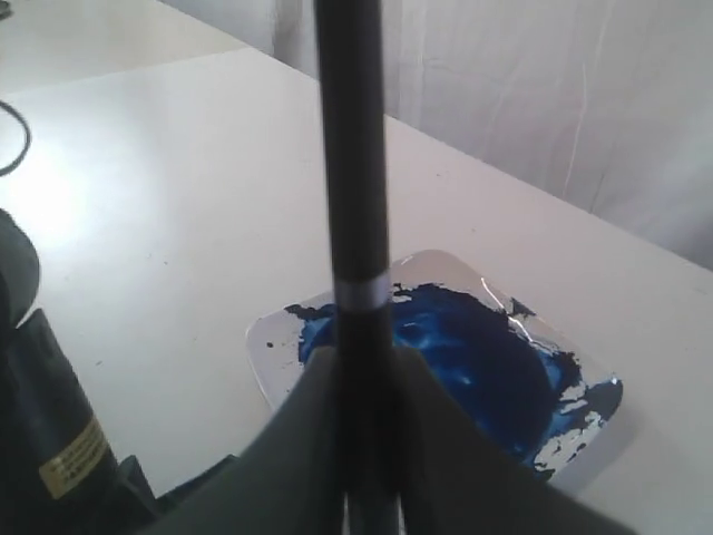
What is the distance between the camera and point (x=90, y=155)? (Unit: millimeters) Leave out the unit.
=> 769
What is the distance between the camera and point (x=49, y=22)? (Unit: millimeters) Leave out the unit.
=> 1331
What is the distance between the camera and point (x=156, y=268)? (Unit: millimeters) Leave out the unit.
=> 568
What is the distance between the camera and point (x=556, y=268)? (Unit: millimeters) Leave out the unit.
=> 595
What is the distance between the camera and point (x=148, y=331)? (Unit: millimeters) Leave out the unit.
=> 493
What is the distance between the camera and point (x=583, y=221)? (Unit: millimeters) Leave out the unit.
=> 678
